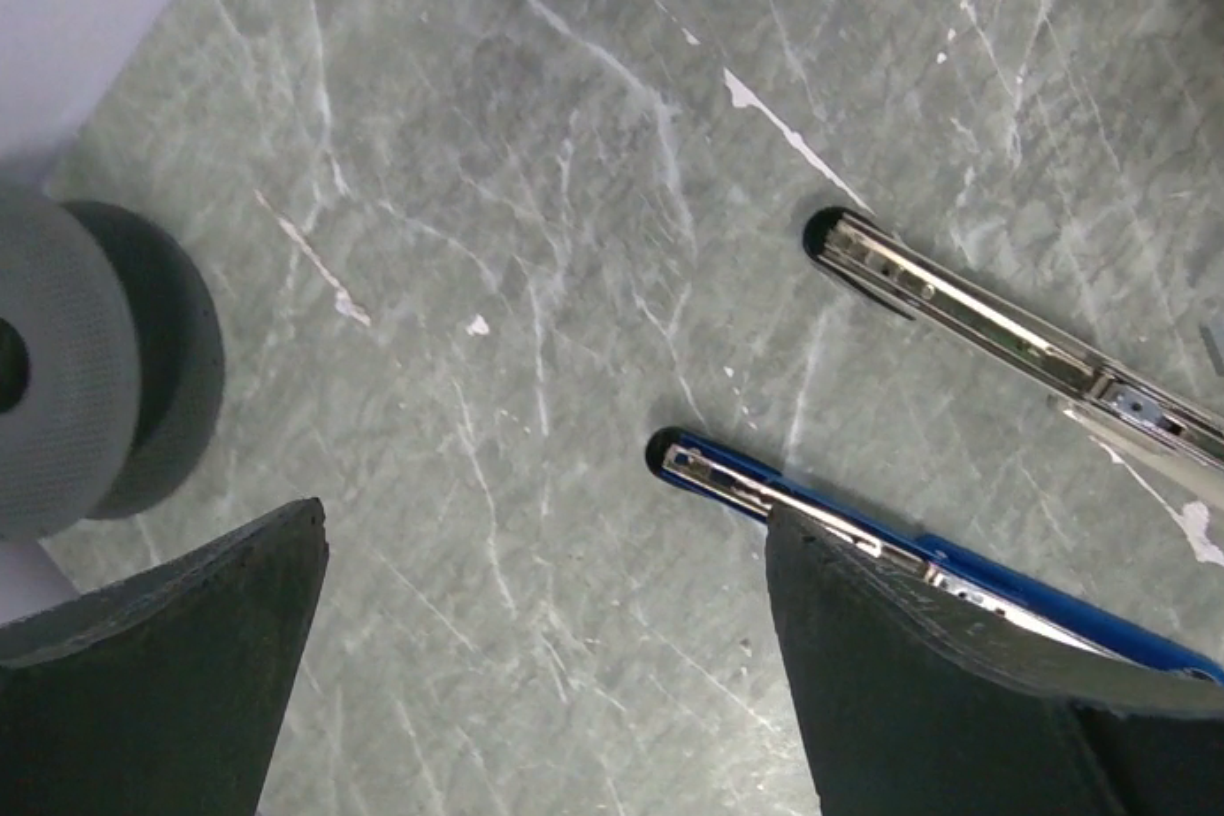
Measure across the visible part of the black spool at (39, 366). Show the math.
Actual span ≈ 18.6 cm
Opposite edges: (39, 193), (39, 537)
Apparent span = 537 - 193 = 344 px
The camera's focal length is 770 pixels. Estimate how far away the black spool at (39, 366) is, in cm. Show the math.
Distance from the camera = focal length * actual span / apparent span = 770 * 18.6 / 344 = 41.6 cm
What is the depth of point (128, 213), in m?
0.461
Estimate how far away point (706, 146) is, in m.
0.380
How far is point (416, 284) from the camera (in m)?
0.424
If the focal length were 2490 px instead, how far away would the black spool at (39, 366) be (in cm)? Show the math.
Distance from the camera = focal length * actual span / apparent span = 2490 * 18.6 / 344 = 134.6 cm
